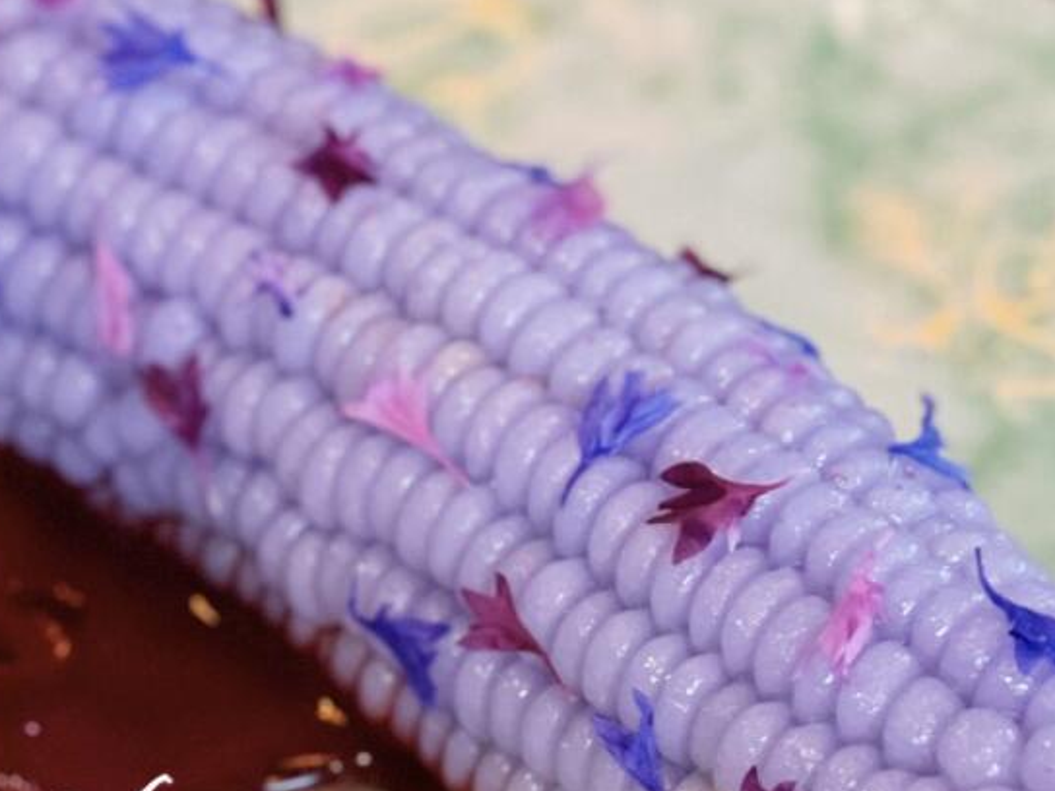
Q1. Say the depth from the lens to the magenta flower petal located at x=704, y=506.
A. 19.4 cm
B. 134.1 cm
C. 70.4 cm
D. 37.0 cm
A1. D

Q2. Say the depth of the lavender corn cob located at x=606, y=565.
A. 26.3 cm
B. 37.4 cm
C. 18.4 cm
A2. B

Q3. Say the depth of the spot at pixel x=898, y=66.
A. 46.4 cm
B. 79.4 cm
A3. A

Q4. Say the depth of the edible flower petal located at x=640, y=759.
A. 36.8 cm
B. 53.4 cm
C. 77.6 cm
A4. A

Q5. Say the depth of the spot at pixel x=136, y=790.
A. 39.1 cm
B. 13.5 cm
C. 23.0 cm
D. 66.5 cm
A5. A

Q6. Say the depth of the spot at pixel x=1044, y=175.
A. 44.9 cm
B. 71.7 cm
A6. A

